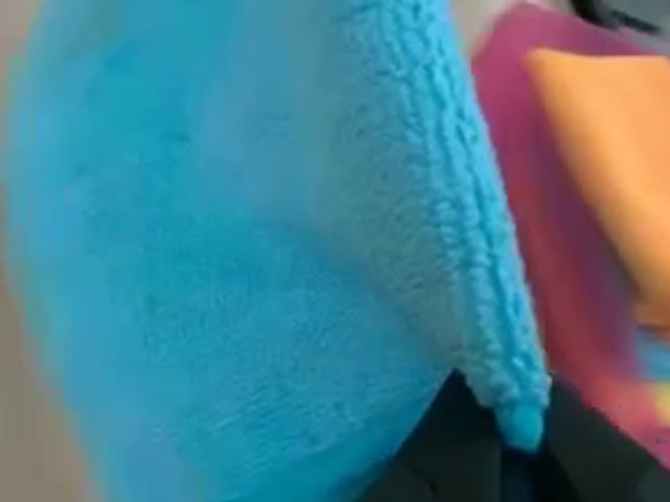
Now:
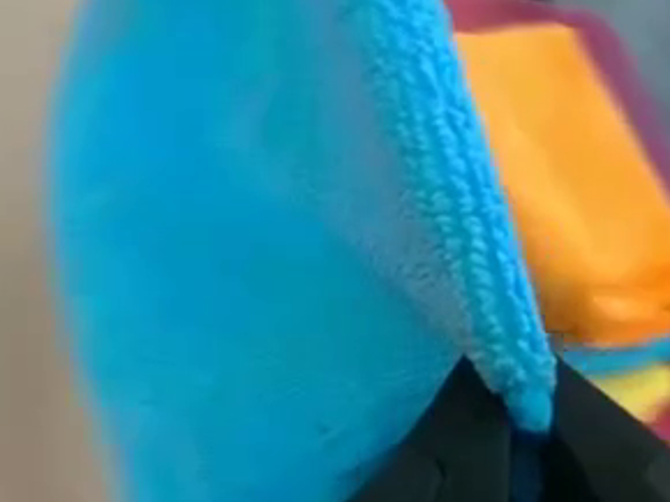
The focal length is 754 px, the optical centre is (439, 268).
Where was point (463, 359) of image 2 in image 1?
on the gripper
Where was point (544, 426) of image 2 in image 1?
on the gripper
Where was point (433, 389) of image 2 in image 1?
on the gripper
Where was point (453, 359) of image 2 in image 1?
on the gripper
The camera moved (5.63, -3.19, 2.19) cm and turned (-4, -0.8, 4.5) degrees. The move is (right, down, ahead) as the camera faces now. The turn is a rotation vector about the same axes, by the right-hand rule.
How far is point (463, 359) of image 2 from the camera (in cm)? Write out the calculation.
In image 1: it moves with the camera, so can't triangulate
Depth ≈ 9.9 cm
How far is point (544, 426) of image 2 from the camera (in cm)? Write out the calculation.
In image 1: it moves with the camera, so can't triangulate
Depth ≈ 8.3 cm
